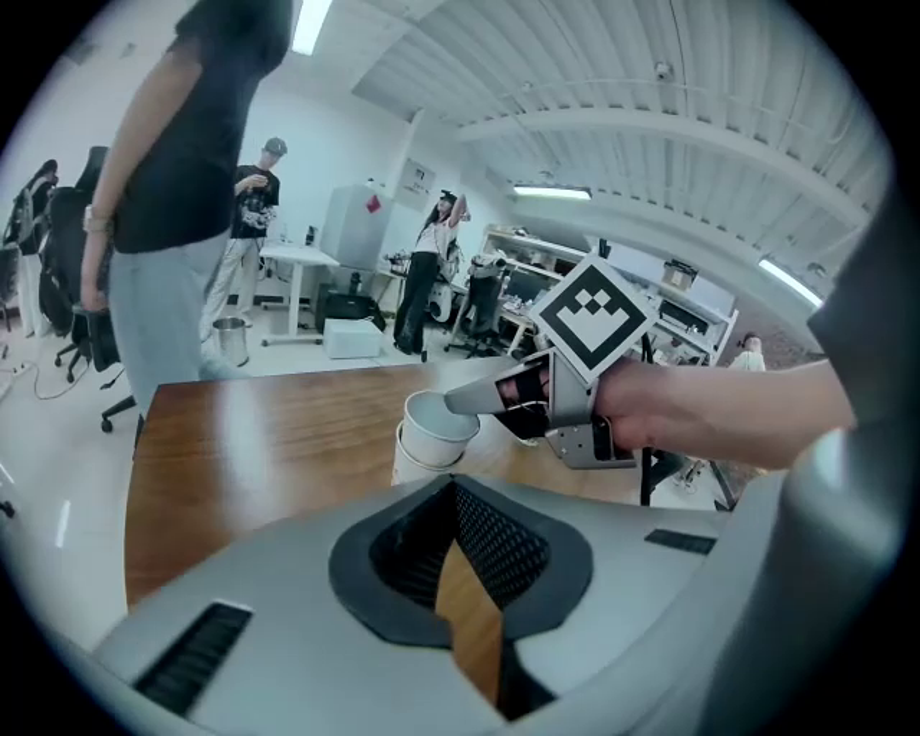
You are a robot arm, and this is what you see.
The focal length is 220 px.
Prompt: Width across the white top cup near (431, 423), please. Give it in cm. Tell me briefly.
Response: Around 6.0 cm across.

Prompt: Let me know the depth of the bottom cup near (411, 466). Give it in cm. Tell me briefly.
Response: I'd say 19.6 cm.

